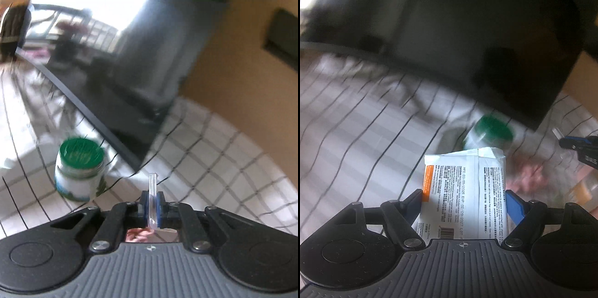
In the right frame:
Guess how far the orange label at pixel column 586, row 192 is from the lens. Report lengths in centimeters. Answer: around 25.7 cm
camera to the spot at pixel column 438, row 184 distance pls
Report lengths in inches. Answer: around 5.4 in
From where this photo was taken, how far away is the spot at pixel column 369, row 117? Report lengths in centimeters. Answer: around 25.2 cm
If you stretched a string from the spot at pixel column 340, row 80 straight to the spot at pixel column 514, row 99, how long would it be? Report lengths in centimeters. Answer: around 36.4 cm
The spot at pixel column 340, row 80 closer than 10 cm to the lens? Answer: no
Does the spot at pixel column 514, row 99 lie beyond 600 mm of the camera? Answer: no
